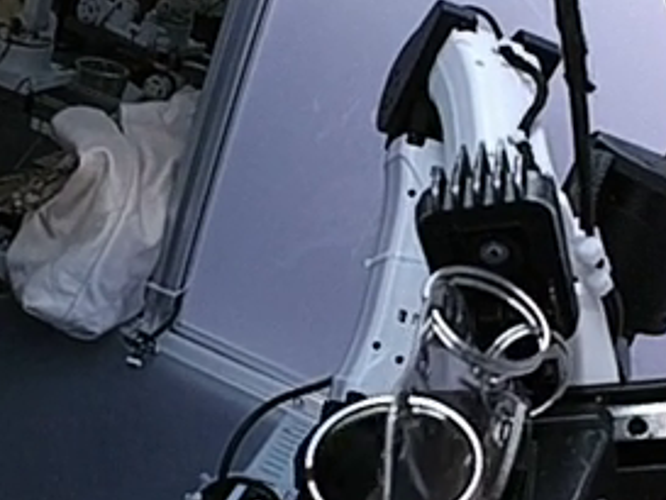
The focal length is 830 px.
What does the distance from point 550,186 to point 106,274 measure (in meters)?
0.611

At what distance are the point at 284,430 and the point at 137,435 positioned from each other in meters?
0.142

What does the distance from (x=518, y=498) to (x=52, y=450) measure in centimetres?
51.8

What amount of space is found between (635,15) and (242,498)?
51.1 centimetres

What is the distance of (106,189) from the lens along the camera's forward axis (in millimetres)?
745

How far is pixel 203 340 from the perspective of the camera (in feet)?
2.733

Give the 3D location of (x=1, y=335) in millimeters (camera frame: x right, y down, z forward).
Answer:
(-313, 76, 735)

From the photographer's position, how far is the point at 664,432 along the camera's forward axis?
0.224 metres

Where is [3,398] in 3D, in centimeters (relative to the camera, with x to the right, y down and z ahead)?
(-28.1, 12.2, 66.0)

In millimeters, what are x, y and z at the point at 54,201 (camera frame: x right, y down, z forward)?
(-265, -49, 763)

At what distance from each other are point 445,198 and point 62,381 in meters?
0.592

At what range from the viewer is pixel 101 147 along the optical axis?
0.757 m

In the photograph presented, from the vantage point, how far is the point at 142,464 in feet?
2.118

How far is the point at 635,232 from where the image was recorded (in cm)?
27.5

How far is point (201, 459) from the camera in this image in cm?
67.6

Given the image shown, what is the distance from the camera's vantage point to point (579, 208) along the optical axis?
28.0 centimetres

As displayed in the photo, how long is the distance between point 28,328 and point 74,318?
0.056m

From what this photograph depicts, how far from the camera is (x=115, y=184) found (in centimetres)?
75.1
